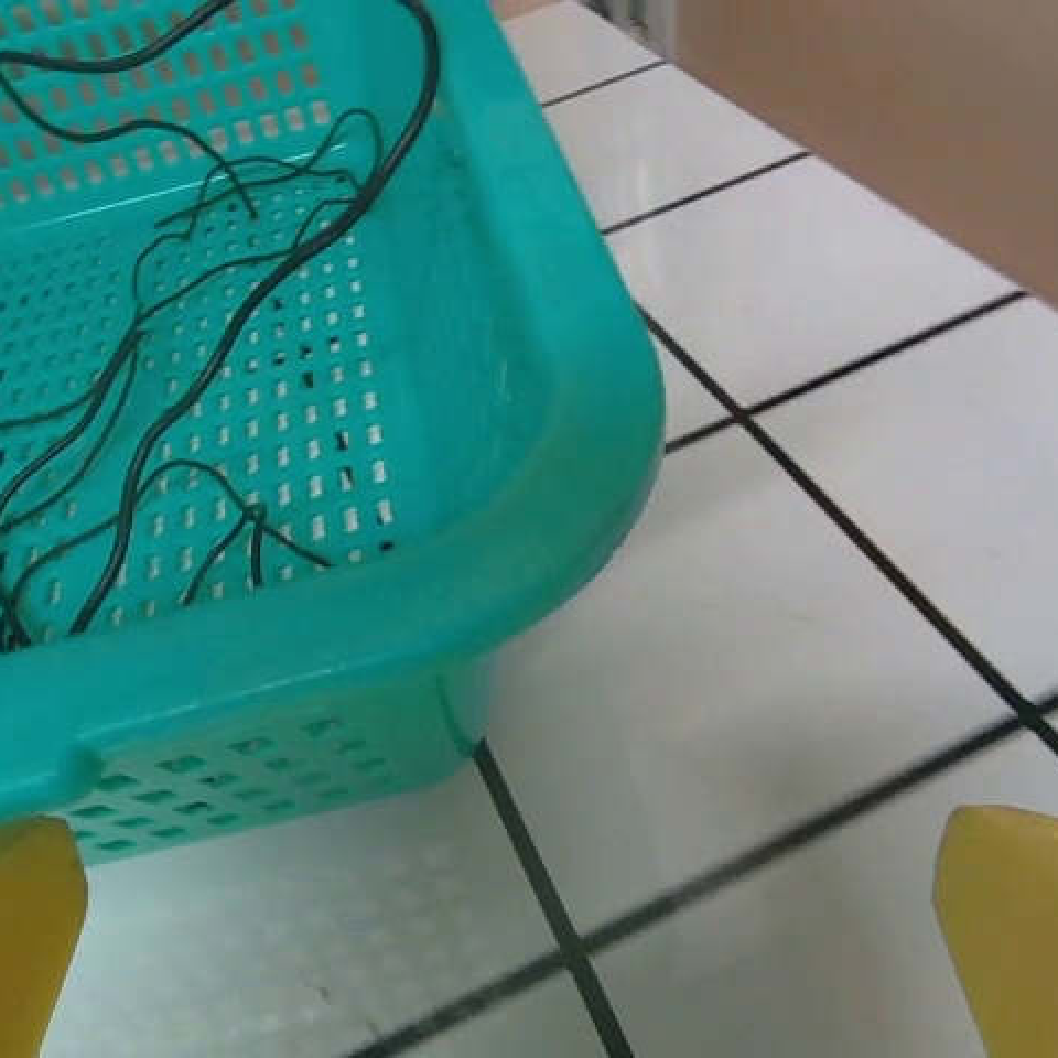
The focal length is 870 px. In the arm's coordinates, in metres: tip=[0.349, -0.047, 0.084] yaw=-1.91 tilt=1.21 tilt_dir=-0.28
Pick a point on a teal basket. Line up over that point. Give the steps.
Teal basket: pixel (228, 699)
Going straight down, the gripper lands at: (584, 1031)
Gap right in the image: about -0.025 m
Gap up in the image: about 0.010 m
Image right, in the arm's axes = (cos(yaw), sin(yaw)) = (cos(-1.91), sin(-1.91)) = (-0.333, -0.943)
Image up, in the arm's axes = (-sin(yaw), cos(yaw)) = (0.943, -0.333)
Move = gap right * image right + gap up * image up = -0.025 * (-0.333, -0.943) + 0.010 * (0.943, -0.333) = (0.018, 0.020) m
Goal = tip + move = (0.349, -0.047) + (0.018, 0.020) = (0.367, -0.027) m
Distance to move = sqrt(0.018^2 + 0.020^2) = 0.027 m
Lined up before the move (within 0.02 m)? 0.027 >= 0.02, so no
